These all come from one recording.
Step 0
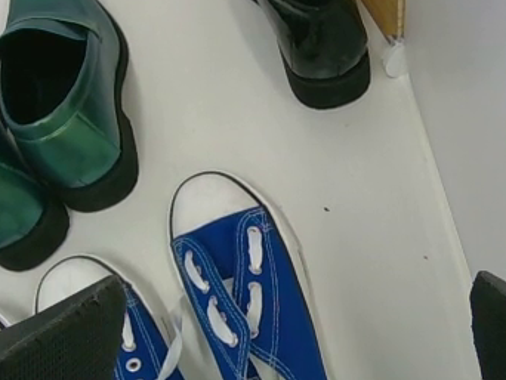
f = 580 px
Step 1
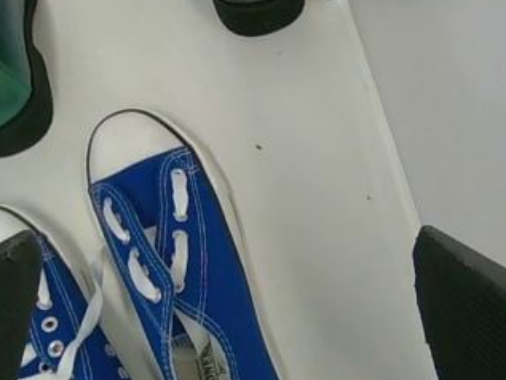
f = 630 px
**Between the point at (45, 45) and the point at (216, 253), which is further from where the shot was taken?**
the point at (45, 45)

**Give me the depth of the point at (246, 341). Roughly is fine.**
about 37 cm

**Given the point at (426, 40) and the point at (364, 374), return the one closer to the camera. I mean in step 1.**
the point at (426, 40)

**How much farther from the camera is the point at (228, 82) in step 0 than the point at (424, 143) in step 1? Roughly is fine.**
19 cm

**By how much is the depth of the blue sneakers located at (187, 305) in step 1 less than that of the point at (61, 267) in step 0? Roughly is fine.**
8 cm

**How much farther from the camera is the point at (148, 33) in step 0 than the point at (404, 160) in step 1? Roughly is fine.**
17 cm

